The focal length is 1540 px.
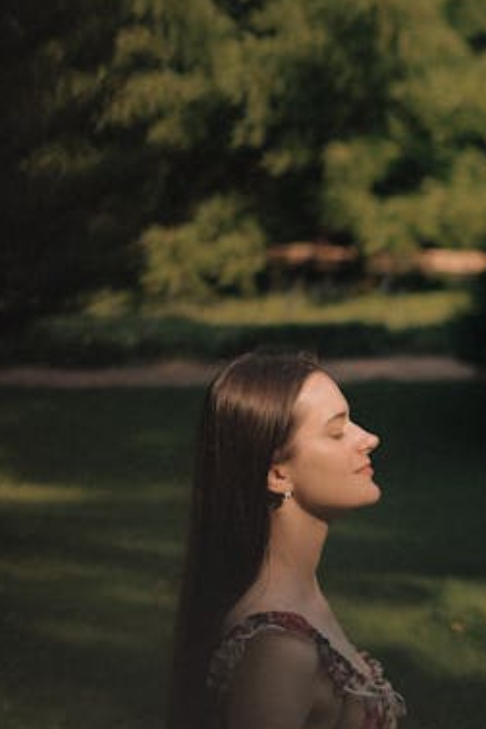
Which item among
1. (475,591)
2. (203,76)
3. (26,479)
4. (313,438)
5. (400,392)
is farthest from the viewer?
(203,76)

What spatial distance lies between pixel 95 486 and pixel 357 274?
17.3 m

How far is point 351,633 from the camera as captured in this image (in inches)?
405

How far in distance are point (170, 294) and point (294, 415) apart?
2637 cm

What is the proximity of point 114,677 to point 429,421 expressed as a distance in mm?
11102

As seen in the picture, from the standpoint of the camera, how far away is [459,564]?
1310 centimetres

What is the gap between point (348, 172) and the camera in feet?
94.0

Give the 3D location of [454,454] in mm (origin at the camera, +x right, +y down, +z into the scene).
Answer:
(2523, 1071, 18250)

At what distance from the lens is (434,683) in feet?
31.1

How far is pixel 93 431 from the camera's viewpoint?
17663 mm

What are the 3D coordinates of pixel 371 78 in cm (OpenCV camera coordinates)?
(227, -504, 2731)

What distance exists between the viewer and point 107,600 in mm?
10665

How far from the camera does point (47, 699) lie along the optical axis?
8546 mm

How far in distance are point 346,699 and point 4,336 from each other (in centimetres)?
1036

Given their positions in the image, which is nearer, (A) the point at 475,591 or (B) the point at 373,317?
(A) the point at 475,591

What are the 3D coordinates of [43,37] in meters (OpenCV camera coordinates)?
(-1.52, -2.49, 11.93)

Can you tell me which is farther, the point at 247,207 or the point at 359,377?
the point at 247,207

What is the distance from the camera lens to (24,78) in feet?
38.3

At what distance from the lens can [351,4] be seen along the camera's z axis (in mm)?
26273

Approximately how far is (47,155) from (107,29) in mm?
1194

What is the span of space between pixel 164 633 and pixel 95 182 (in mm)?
3705

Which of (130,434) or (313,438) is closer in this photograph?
(313,438)

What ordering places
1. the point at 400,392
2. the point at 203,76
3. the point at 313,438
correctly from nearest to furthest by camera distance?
the point at 313,438, the point at 400,392, the point at 203,76
